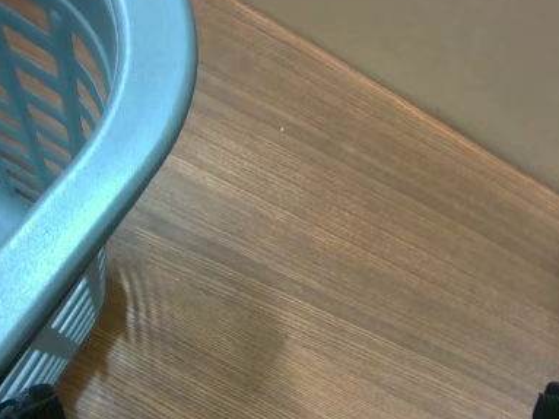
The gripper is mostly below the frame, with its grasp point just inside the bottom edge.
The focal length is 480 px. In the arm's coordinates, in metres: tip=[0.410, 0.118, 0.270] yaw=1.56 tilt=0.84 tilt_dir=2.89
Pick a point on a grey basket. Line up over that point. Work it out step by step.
Grey basket: at (13, 79)
Where the gripper would land: (204, 414)
Offset right in the picture ≈ -0.107 m
Offset up in the picture ≈ 0.139 m
Picture right, in the arm's axes = (cos(yaw), sin(yaw)) = (cos(1.56), sin(1.56)) = (0.011, 1.000)
Picture up, in the arm's axes = (-sin(yaw), cos(yaw)) = (-1.000, 0.011)
Move = offset right * picture right + offset up * picture up = -0.107 * (0.011, 1.000) + 0.139 * (-1.000, 0.011) = (-0.140, -0.105) m
Goal = tip + move = (0.410, 0.118) + (-0.140, -0.105) = (0.270, 0.013) m
Length of the move = sqrt((-0.140)^2 + (-0.105)^2) = 0.175 m
Already lined up (within 0.02 m)? 0.175 >= 0.02, so no
